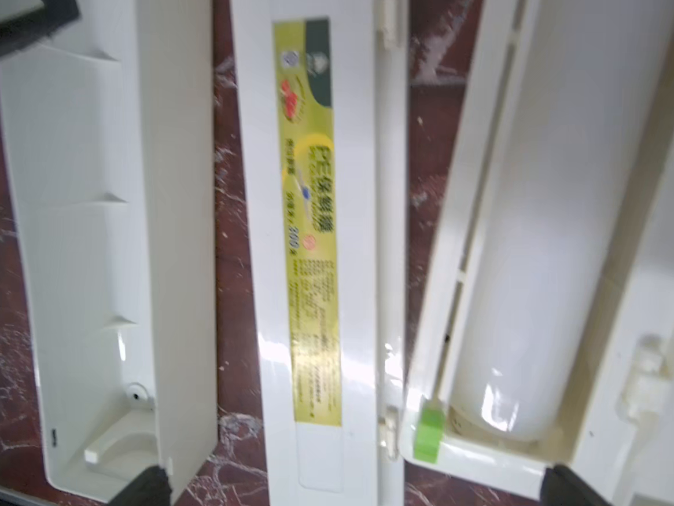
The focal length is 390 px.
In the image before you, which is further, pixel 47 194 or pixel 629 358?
pixel 47 194

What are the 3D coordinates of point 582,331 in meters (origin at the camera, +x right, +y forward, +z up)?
(0.109, 0.168, -0.033)

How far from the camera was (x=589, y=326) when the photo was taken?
0.167 m

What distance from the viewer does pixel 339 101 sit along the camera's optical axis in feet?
0.654

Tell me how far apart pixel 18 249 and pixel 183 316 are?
0.589ft

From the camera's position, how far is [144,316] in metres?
0.296

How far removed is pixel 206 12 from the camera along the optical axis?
0.239 metres

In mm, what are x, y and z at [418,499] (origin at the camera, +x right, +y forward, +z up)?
(58, 267, -162)

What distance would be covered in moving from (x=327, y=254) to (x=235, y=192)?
0.083 m

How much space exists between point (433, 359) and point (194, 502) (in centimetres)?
26.9

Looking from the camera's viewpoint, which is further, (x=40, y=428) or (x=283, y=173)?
(x=40, y=428)

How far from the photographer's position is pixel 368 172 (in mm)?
202

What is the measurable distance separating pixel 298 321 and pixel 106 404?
179 mm

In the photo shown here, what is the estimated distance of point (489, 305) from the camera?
172mm

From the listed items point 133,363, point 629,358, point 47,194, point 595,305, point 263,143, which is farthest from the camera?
point 133,363

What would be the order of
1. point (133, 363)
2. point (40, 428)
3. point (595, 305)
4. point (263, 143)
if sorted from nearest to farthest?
1. point (595, 305)
2. point (263, 143)
3. point (133, 363)
4. point (40, 428)

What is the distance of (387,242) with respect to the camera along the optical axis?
0.721ft

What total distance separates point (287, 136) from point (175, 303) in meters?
0.111

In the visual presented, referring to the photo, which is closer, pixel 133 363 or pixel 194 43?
pixel 194 43

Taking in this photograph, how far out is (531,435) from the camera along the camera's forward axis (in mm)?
174

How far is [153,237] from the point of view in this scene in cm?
20.9

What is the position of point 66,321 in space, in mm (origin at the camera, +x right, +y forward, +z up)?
(-175, 260, -41)

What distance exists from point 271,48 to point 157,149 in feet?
0.249
